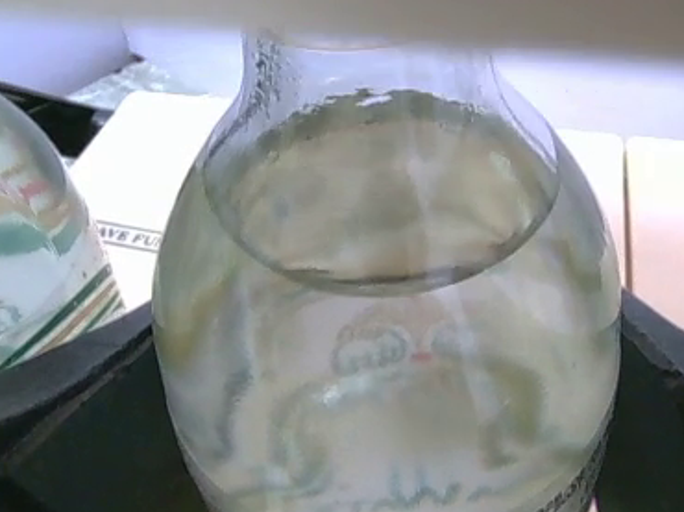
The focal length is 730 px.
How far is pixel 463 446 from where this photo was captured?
0.291 feet

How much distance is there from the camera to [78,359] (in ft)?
0.31

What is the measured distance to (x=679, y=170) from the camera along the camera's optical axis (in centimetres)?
26.4

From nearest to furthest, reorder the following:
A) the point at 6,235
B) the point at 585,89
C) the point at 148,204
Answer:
the point at 6,235 < the point at 148,204 < the point at 585,89

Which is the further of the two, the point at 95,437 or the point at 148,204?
the point at 148,204

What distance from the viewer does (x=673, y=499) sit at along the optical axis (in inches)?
2.90

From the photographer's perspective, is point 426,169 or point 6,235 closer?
point 426,169

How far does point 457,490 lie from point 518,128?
0.148 feet

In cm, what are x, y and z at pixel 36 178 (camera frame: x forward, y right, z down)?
(13.3, -5.3, -1.4)

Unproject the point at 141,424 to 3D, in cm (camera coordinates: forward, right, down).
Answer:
(9.7, -2.5, 2.1)

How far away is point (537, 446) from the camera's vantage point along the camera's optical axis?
3.61 inches

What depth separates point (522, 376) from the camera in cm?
8.8

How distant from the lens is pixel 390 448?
8.9 cm

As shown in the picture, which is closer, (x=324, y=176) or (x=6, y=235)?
(x=324, y=176)

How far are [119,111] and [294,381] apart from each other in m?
0.28

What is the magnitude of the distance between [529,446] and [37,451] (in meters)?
0.06

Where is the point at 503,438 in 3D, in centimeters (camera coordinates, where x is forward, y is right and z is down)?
(8.9, 2.0, 2.2)

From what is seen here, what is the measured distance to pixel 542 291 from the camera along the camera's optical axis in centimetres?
8.8

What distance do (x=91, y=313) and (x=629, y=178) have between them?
7.94 inches

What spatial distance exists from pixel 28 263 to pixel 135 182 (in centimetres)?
17.7

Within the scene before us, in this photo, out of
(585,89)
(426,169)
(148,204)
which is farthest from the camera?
(585,89)

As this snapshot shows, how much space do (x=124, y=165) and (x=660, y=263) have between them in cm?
21.5

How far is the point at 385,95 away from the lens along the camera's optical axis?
8.3cm
